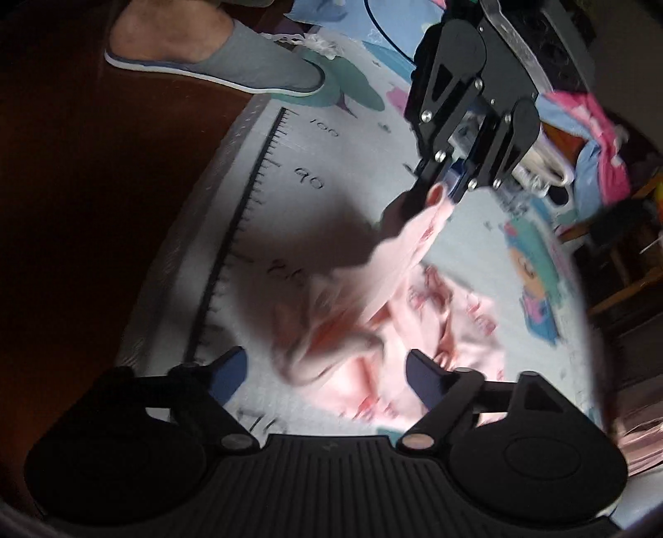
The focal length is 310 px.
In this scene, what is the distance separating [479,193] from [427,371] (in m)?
0.54

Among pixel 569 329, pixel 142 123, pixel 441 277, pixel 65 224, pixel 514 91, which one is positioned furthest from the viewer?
pixel 569 329

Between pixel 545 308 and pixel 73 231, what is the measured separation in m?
0.71

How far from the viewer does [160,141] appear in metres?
0.20

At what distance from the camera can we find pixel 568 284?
78.2cm

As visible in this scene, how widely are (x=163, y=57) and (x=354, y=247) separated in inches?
11.24

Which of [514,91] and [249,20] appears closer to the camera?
[514,91]

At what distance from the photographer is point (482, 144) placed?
0.20m

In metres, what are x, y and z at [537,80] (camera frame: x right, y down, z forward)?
(0.162, -0.153, 0.155)

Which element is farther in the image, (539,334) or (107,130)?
(539,334)

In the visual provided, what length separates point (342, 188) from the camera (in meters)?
0.29

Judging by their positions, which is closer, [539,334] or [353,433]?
[353,433]

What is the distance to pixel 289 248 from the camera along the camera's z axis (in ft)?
0.73

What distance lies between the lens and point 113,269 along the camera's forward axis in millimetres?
148

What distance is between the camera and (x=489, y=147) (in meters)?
0.19

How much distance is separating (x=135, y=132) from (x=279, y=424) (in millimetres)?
238

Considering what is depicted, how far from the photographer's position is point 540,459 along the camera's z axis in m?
0.04

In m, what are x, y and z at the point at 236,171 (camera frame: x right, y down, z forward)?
(-0.070, -0.087, 0.228)

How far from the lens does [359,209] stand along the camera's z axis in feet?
0.94

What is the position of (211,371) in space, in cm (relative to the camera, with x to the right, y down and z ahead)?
(-3.6, 2.9, 8.9)

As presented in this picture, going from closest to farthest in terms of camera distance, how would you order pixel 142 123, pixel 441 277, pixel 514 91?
pixel 514 91, pixel 142 123, pixel 441 277

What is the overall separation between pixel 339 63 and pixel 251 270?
0.49 metres

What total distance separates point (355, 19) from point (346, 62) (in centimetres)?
21.5
